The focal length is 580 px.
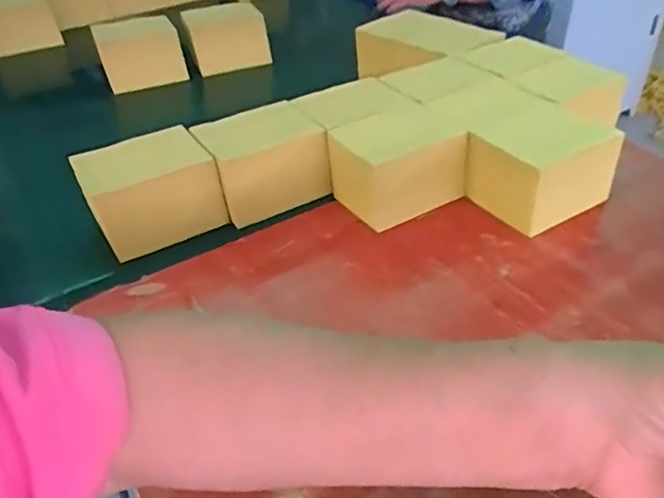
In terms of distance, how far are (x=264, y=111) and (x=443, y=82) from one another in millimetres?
280

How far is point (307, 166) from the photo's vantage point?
80.9cm

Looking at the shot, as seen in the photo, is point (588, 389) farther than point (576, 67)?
No

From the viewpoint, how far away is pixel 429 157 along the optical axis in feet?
2.461

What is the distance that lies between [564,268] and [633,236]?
11.6 cm

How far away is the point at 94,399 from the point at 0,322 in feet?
0.182

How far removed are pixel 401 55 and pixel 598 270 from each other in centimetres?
58.8

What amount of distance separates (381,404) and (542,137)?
2.342 ft

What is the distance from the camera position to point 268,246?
78.9cm

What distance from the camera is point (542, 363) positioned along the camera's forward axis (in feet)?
0.736

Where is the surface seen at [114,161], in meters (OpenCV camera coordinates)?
(-0.298, -0.120, 0.798)

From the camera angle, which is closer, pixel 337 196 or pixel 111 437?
pixel 111 437

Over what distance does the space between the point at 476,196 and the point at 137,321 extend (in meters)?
0.559

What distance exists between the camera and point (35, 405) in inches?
9.24

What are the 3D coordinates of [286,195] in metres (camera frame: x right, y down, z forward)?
(-0.066, -0.076, 0.835)

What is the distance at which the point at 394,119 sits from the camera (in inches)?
32.71

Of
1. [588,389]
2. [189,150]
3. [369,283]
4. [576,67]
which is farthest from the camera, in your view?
[576,67]

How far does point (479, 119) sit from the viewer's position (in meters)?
0.853

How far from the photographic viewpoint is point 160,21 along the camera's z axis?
1.186 metres

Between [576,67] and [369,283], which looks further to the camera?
[576,67]

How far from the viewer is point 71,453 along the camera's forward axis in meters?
0.243

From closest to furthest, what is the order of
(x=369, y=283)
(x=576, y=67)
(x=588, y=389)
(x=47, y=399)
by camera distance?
1. (x=588, y=389)
2. (x=47, y=399)
3. (x=369, y=283)
4. (x=576, y=67)

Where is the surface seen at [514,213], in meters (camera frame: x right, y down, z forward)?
(0.237, -0.045, 0.755)
